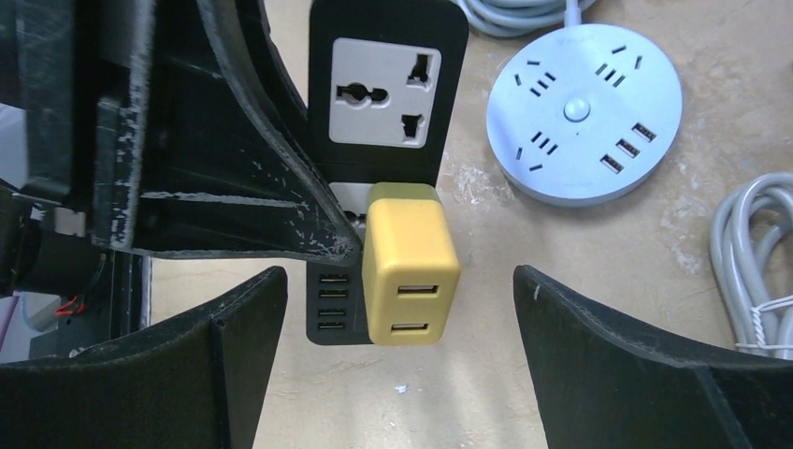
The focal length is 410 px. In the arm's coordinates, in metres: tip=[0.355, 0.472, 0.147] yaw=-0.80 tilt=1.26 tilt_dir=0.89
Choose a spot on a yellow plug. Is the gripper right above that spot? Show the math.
Yellow plug: at (411, 264)
Going straight down, the gripper lands at: (399, 272)
Offset right in the picture ≈ 0.014 m
Offset up in the picture ≈ -0.005 m
Picture right, in the arm's axes = (cos(yaw), sin(yaw)) = (cos(-0.80), sin(-0.80)) = (0.697, -0.717)
Picture up, in the arm's axes = (-sin(yaw), cos(yaw)) = (0.717, 0.697)
Move = offset right · picture right + offset up · picture up = 0.014 · (0.697, -0.717) + (-0.005) · (0.717, 0.697) = (0.006, -0.014) m
New position = tip + move = (0.355, 0.472) + (0.006, -0.014) = (0.361, 0.458) m
Length of the move = √(0.006² + (-0.014)²) = 0.015 m
Lined up (within 0.02 m)? 0.015 < 0.02, so yes
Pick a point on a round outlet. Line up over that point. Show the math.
Round outlet: at (584, 107)
Going straight down, the gripper lands at: (399, 272)
Offset right in the picture ≈ 0.083 m
Offset up in the picture ≈ 0.112 m
Picture right, in the arm's axes = (cos(yaw), sin(yaw)) = (cos(-0.80), sin(-0.80)) = (0.697, -0.717)
Picture up, in the arm's axes = (-sin(yaw), cos(yaw)) = (0.717, 0.697)
Move = offset right · picture right + offset up · picture up = 0.083 · (0.697, -0.717) + 0.112 · (0.717, 0.697) = (0.138, 0.019) m
New position = tip + move = (0.355, 0.472) + (0.138, 0.019) = (0.493, 0.491) m
Length of the move = √(0.138² + 0.019²) = 0.139 m
Already lined up (within 0.02 m)? 0.139 ≥ 0.02, so no
